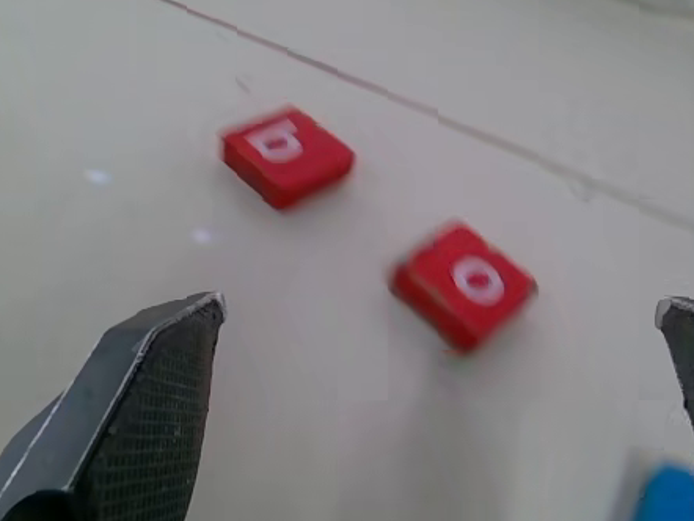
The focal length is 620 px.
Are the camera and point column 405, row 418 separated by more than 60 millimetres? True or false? True
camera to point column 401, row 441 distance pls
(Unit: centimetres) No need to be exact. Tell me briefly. The z-distance from the camera to point column 401, row 441 is 13 centimetres.
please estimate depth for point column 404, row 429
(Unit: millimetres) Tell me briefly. In this image, the depth of point column 404, row 429 is roughly 134 millimetres.
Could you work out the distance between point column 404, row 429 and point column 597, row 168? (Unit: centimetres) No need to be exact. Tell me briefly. Going straight from point column 404, row 429 to point column 597, row 168 covers 14 centimetres.
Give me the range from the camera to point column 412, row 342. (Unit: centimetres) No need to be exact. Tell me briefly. Point column 412, row 342 appears at a camera distance of 15 centimetres.
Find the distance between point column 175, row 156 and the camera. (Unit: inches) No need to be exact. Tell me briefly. Seen from the camera, point column 175, row 156 lies at a depth of 7 inches.
